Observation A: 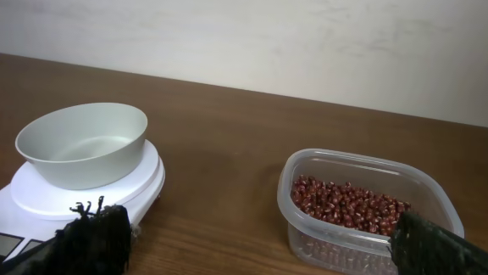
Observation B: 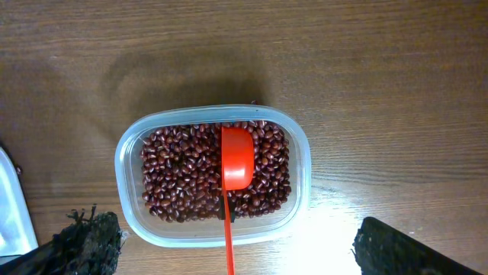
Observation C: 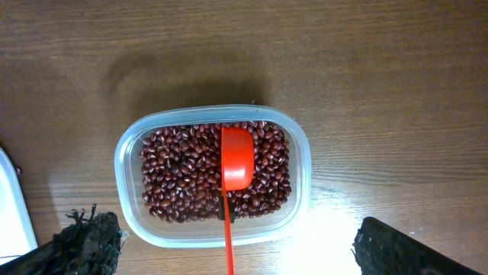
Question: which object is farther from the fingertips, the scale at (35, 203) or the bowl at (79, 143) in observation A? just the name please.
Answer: The bowl

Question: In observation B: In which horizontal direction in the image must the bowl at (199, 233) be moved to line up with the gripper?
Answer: Right

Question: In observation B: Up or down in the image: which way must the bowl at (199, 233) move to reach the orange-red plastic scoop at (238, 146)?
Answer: Up

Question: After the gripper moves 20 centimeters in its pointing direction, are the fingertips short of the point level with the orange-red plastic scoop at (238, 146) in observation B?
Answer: No

